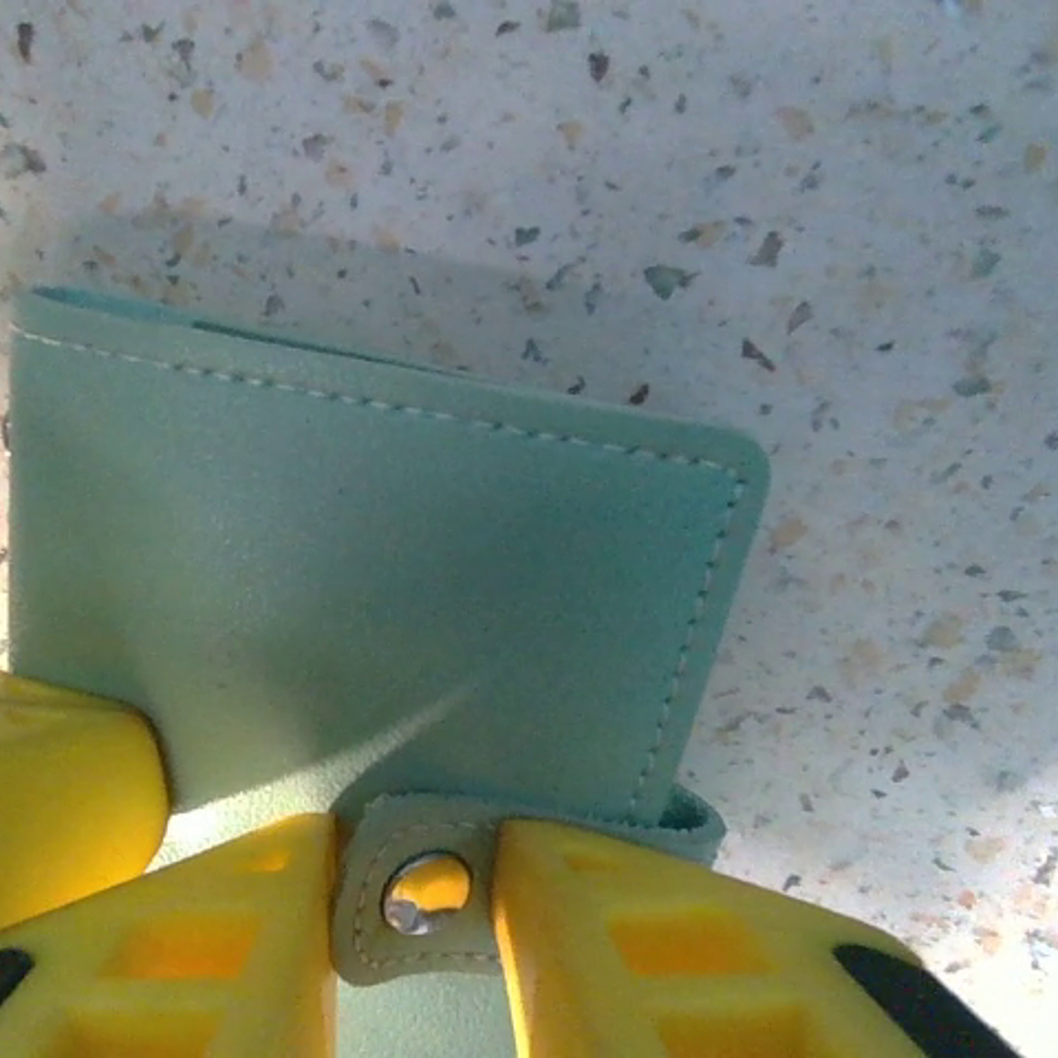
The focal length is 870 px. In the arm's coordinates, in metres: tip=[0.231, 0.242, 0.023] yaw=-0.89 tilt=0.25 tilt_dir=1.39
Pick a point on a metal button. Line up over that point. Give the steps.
Metal button: pixel (433, 882)
Going straight down, the gripper lands at: (426, 858)
Error right in the picture ≈ 0.001 m
Error up in the picture ≈ 0.002 m
Picture right, in the arm's axes = (cos(yaw), sin(yaw)) = (cos(-0.89), sin(-0.89)) = (0.629, -0.777)
Picture up, in the arm's axes = (-sin(yaw), cos(yaw)) = (0.777, 0.629)
Move = error right · picture right + error up · picture up = 0.001 · (0.629, -0.777) + 0.002 · (0.777, 0.629) = (0.002, 0.000) m
New position = tip + move = (0.231, 0.242) + (0.002, 0.000) = (0.233, 0.242) m
Distance to move = √(0.002² + 0.000²) = 0.002 m
Lined up already (within 0.02 m)? 0.002 < 0.02, so yes
